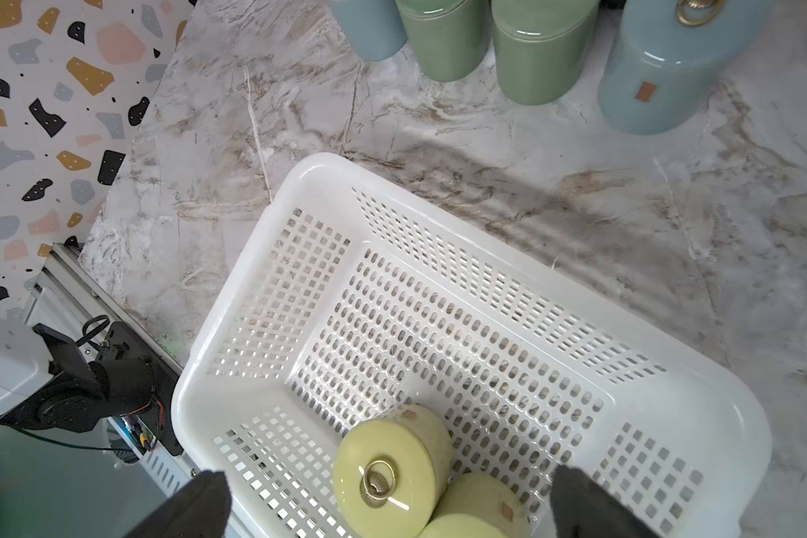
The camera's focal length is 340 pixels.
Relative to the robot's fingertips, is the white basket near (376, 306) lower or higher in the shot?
Higher.
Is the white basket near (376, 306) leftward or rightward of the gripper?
Left.
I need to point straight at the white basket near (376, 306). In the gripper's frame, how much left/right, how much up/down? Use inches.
Left 0.7 in; down 3.3 in.
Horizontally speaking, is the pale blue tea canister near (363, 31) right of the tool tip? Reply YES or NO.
NO.
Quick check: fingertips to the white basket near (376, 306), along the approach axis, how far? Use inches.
About 9.8 in.
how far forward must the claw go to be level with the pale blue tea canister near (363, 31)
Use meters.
About 0.373 m.
